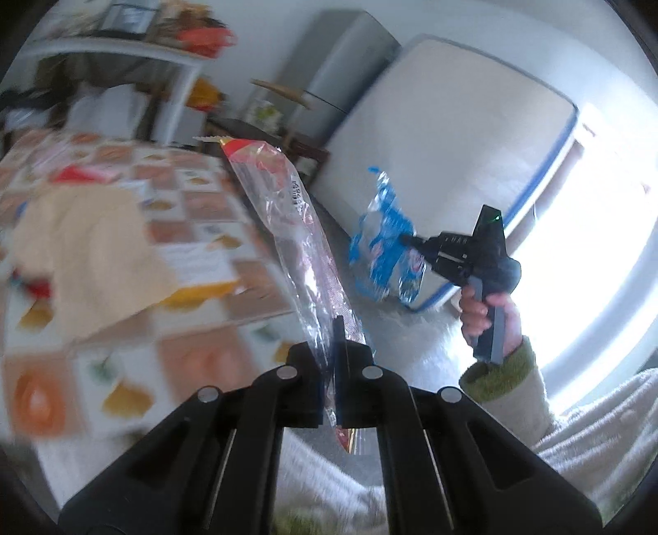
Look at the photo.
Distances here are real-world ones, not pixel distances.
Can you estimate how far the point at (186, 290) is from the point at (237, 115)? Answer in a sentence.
Going straight from the point at (237, 115) to the point at (186, 290) covers 2236 mm.

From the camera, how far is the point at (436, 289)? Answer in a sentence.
The range from the camera to the point at (436, 289) is 1458 mm.

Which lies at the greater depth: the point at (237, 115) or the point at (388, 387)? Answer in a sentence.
Of the point at (237, 115) and the point at (388, 387), the one sitting further away is the point at (237, 115).

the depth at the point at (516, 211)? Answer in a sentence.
Seen from the camera, the point at (516, 211) lies at a depth of 1139 mm.

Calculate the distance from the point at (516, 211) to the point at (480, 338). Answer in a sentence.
A straight line from the point at (516, 211) to the point at (480, 338) would be 1307 mm long.

